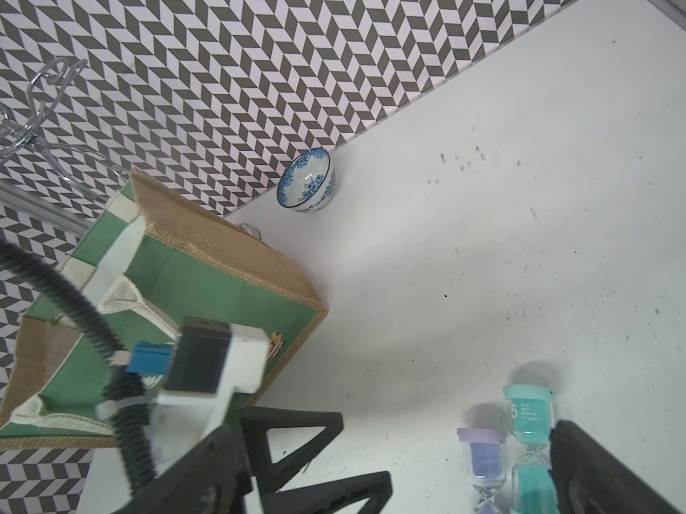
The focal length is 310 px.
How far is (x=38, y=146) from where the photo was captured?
469 millimetres

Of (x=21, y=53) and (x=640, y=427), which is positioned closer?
(x=640, y=427)

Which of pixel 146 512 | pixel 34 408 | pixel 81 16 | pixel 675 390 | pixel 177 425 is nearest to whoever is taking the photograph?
pixel 146 512

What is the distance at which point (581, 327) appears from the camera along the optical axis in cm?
27.1

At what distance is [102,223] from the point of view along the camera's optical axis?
46.0 centimetres

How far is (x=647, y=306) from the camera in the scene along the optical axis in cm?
24.9

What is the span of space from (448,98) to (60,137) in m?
0.73

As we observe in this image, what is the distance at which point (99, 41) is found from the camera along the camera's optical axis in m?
0.53

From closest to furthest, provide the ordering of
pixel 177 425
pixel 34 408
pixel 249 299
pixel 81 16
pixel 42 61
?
1. pixel 177 425
2. pixel 34 408
3. pixel 249 299
4. pixel 81 16
5. pixel 42 61

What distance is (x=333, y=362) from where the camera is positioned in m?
0.41

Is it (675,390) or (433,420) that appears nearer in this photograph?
(675,390)

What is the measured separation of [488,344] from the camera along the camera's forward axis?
31.1 centimetres

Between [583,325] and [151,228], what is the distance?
416mm

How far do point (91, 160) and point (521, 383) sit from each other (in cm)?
85.2

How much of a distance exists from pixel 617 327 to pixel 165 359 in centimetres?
35.2

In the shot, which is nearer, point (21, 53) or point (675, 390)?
point (675, 390)

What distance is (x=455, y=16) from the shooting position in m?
0.48

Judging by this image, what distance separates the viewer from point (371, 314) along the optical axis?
0.41m

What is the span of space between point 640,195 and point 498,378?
0.757 ft

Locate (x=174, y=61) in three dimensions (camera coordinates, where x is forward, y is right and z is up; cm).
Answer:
(55.0, -27.2, 29.9)

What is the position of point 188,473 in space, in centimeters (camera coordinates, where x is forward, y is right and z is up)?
(7.6, -3.6, -4.8)

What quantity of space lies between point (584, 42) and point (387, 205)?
0.35m

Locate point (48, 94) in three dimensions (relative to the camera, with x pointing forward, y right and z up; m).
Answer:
(0.583, -0.488, 0.253)
